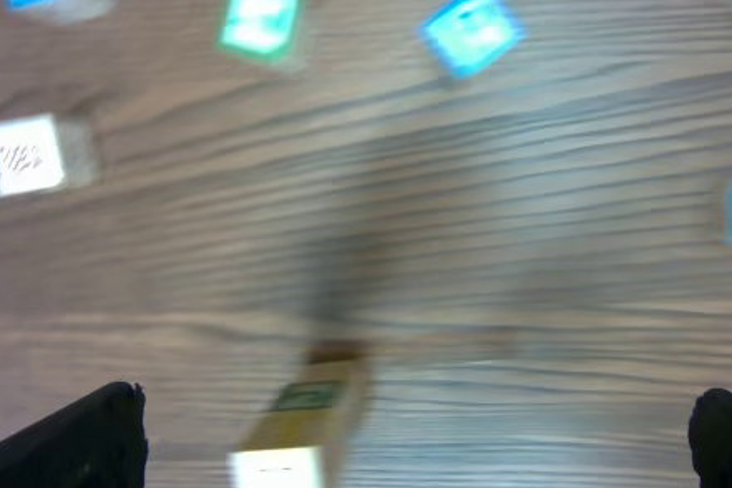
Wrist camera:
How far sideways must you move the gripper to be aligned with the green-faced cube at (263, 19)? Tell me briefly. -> Best guess: 7.6 centimetres to the left.
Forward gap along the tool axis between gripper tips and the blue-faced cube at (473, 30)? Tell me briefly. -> 17.3 centimetres or so.
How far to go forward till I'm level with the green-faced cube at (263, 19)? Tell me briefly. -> Approx. 17.8 centimetres.
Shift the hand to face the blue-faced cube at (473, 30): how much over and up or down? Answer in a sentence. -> Move 1.6 centimetres to the right and 4.8 centimetres up.
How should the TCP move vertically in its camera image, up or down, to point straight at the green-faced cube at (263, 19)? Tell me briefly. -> Up, in its own frame.
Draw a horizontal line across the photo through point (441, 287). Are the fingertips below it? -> Yes.
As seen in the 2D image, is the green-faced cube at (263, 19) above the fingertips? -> Yes.
